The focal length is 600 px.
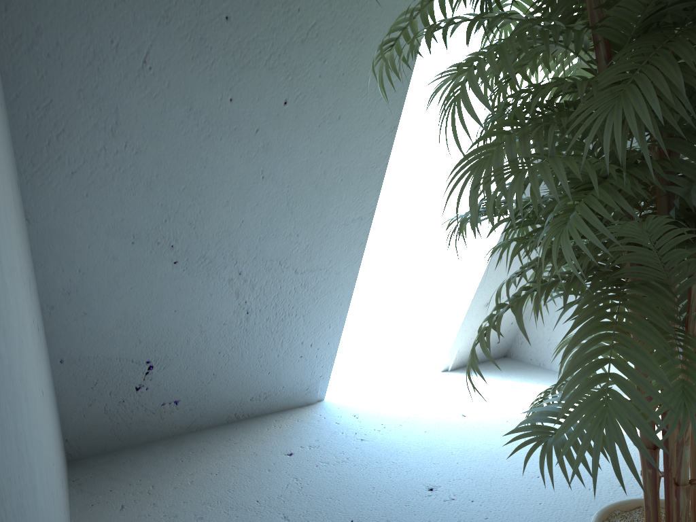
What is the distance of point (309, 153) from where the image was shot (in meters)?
1.90

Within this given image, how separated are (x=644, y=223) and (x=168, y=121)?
1.24m

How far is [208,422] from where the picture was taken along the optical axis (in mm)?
2607

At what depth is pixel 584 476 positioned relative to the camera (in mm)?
1921

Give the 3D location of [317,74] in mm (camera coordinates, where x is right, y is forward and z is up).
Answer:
(-89, 1731, 536)

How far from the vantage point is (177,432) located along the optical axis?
2565 mm

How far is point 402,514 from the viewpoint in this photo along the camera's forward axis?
5.86ft

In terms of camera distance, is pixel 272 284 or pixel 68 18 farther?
pixel 272 284

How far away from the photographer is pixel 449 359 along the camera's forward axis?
123 inches

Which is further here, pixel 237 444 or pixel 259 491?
pixel 237 444

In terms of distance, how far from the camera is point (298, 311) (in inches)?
93.6

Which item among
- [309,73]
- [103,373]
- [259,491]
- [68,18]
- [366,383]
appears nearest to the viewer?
[68,18]

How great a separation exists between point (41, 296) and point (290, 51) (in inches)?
41.4

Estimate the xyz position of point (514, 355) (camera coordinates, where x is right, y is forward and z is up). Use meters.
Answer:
(0.90, 3.28, -0.52)

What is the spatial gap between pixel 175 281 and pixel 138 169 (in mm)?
459

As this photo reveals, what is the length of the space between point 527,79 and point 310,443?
164cm

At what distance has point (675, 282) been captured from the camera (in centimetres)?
99

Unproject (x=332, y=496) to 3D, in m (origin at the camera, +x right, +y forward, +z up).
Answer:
(-0.05, 1.93, -0.75)

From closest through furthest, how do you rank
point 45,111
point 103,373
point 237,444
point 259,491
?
point 45,111 < point 259,491 < point 103,373 < point 237,444

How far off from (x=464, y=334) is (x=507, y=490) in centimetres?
119

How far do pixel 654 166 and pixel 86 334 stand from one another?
1.76 meters

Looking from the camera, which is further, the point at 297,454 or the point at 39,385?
the point at 297,454

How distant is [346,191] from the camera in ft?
6.79
